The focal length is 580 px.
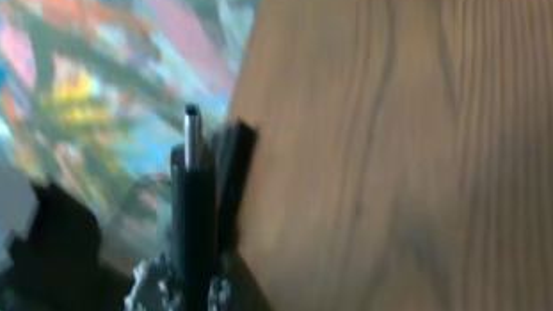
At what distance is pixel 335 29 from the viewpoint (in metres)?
0.540

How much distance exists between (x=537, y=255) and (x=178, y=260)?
24.0 cm

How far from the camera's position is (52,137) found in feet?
4.442

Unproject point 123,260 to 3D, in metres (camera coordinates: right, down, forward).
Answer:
(-0.116, 0.079, 0.435)

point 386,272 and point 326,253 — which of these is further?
point 326,253

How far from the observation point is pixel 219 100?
1.120m

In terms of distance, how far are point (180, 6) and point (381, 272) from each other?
0.702 meters

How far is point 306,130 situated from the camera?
0.487m

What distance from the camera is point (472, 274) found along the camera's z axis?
0.309 m

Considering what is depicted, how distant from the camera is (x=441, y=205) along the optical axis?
0.345 metres

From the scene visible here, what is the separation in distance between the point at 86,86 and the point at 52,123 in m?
0.202

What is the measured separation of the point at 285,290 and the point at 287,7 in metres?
0.351

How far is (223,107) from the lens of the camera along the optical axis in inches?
44.54

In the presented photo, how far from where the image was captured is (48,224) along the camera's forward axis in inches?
14.42

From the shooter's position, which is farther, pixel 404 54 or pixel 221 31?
pixel 221 31

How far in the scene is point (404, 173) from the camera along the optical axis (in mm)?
379

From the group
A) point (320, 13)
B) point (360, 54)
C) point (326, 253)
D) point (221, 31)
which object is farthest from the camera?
point (221, 31)

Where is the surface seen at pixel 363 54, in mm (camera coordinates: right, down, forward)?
(70, -84, 483)

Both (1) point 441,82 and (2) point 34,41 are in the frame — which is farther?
(2) point 34,41

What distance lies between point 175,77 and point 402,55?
713mm

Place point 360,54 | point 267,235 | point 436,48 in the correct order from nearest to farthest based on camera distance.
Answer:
point 436,48 < point 267,235 < point 360,54

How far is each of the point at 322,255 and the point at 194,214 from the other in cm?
31.1

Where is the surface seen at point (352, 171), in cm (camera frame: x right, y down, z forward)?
(5.1, 1.0, 41.6)
